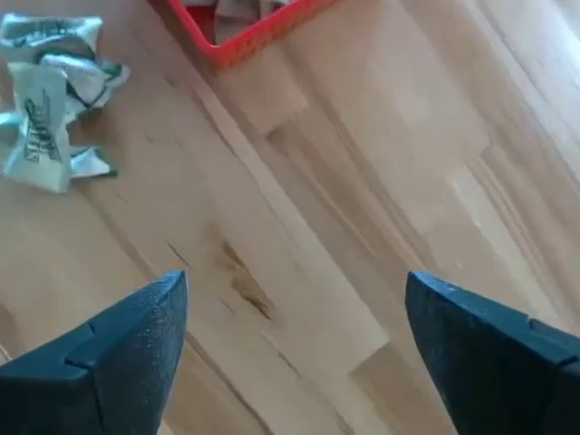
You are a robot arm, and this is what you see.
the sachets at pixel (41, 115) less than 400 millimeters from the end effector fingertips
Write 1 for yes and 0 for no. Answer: 1
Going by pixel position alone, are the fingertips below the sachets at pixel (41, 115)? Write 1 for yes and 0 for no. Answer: 1
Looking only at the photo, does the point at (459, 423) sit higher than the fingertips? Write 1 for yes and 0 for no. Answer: 0
